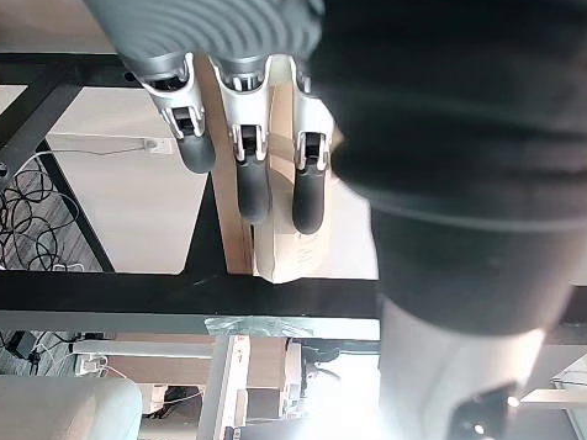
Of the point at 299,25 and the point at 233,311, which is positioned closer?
the point at 299,25

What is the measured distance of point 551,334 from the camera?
0.524 feet

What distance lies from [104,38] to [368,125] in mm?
359

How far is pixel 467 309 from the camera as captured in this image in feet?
0.216

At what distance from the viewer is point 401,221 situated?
0.215 feet

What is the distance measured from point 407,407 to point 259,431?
1020 mm

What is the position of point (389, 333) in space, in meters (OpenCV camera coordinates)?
(0.020, 0.024, 0.078)

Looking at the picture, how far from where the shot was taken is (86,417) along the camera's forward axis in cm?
75.6

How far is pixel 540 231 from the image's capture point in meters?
0.060

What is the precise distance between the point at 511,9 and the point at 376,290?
0.127m

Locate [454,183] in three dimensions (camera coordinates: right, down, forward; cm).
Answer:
(2.5, -0.6, 6.0)

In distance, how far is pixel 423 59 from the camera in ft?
0.178

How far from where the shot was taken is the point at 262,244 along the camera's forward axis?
0.462 feet

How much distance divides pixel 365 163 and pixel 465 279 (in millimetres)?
26

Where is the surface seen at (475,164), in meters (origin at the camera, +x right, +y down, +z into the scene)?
(0.027, -0.008, 0.058)

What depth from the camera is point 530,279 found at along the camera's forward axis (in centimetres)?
6.3

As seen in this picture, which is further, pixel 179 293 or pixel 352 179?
pixel 179 293

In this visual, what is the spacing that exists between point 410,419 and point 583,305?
12.9cm

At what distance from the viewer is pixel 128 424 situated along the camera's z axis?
92.2 cm

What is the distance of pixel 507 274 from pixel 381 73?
3.8 cm
